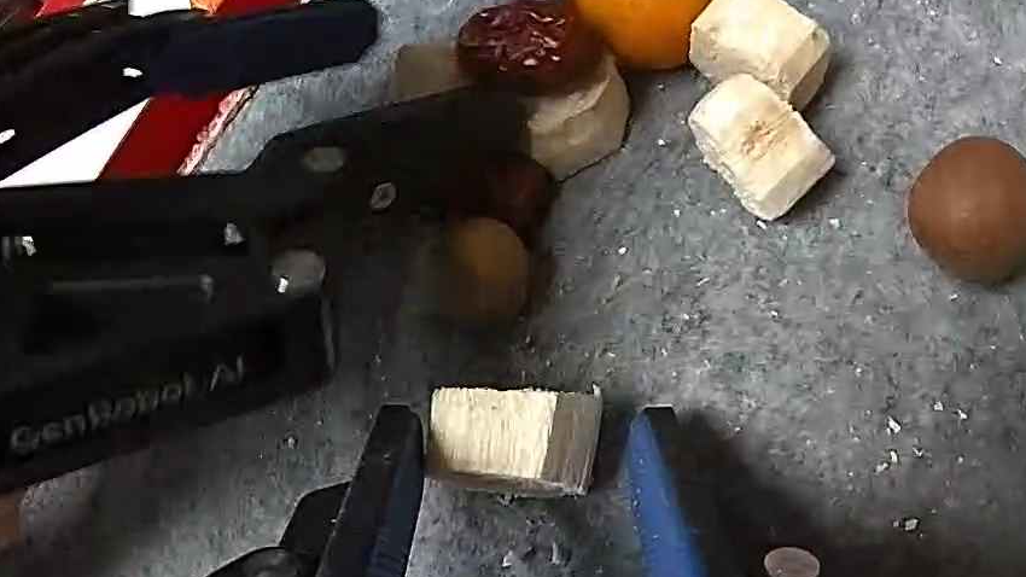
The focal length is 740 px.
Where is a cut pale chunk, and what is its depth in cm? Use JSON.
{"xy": [517, 439], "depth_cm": 11.3}
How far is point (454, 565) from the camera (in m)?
0.131
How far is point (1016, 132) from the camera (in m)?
0.115
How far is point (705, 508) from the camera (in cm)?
9.1
